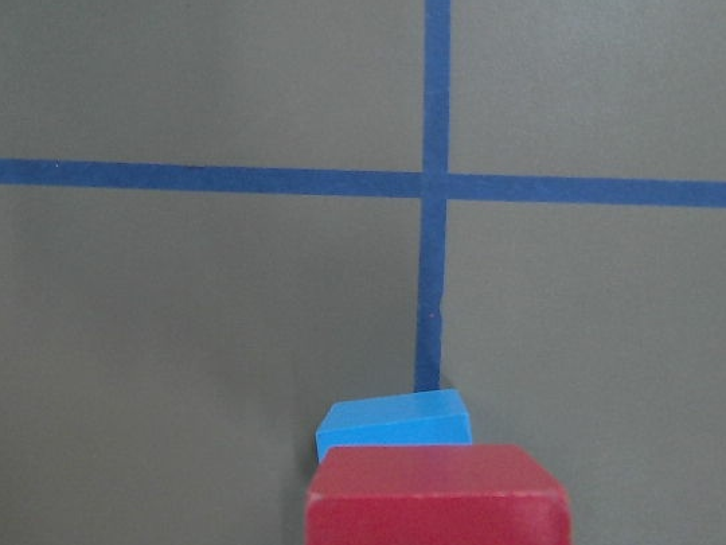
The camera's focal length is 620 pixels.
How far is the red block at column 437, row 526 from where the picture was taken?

0.119 metres.

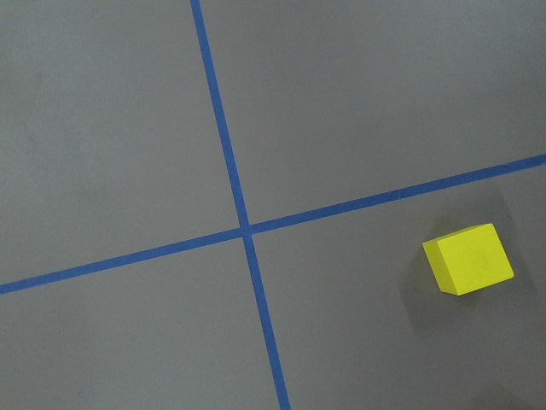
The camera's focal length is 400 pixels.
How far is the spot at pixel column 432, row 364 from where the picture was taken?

0.383 metres.

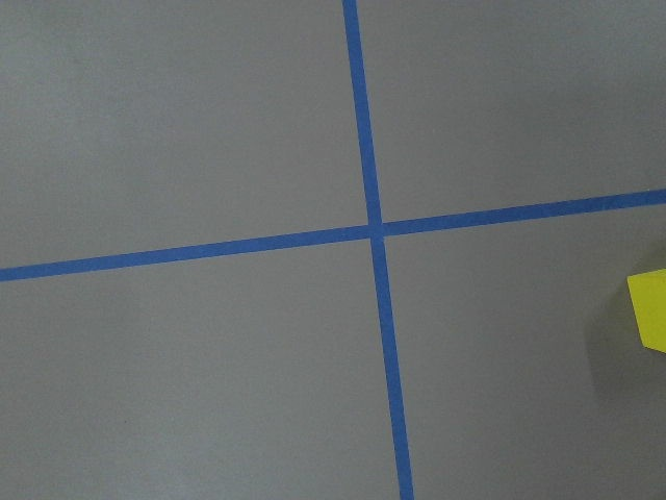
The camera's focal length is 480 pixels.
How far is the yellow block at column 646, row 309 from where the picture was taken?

0.321 metres.

